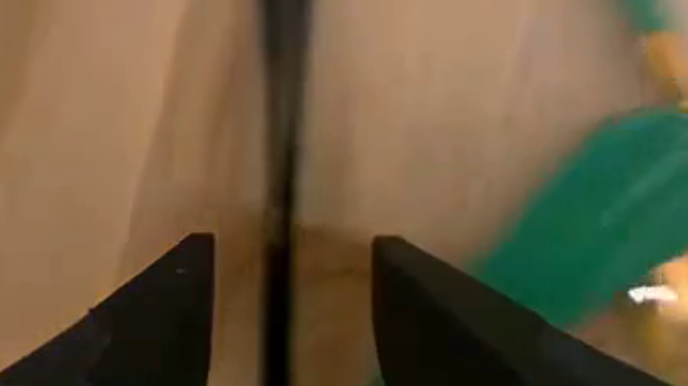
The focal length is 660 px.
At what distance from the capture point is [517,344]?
0.07m

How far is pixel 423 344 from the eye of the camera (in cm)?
8.6

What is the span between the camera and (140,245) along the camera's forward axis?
0.11 m

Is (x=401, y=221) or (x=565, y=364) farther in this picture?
(x=401, y=221)

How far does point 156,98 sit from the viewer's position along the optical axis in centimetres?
11.3

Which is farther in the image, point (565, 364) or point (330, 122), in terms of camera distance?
point (330, 122)

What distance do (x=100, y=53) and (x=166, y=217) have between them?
32mm

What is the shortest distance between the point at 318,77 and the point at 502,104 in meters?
0.03

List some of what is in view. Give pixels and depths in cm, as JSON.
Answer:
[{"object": "slim dark handle", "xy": [284, 31], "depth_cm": 11.0}, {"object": "green handle", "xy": [599, 203], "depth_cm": 10.9}]

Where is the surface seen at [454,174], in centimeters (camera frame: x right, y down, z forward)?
(1.7, -0.3, 11.1)

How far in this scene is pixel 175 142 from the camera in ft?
0.37

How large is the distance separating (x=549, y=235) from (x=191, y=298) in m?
0.06

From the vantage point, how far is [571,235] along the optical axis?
11.0 centimetres

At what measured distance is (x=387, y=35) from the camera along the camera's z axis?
0.364 ft

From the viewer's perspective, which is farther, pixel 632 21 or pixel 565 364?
pixel 632 21

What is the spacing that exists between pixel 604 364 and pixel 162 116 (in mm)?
77

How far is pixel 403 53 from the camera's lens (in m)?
0.11

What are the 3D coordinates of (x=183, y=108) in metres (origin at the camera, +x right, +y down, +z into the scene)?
(-0.029, -0.015, 0.113)
